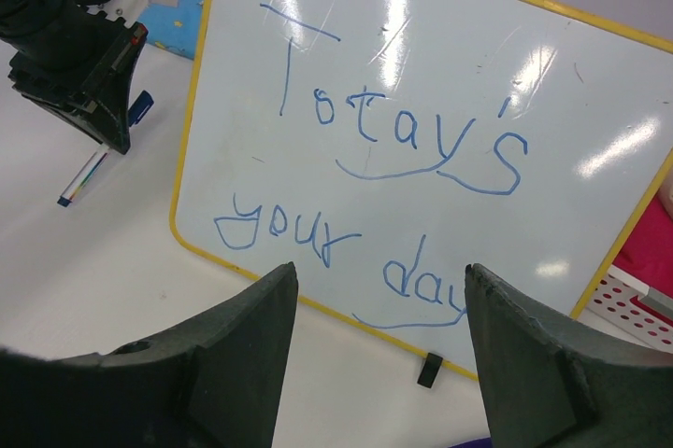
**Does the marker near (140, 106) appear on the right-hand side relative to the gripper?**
no

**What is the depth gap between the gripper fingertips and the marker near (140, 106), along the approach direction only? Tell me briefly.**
That'd be 10.9 in.

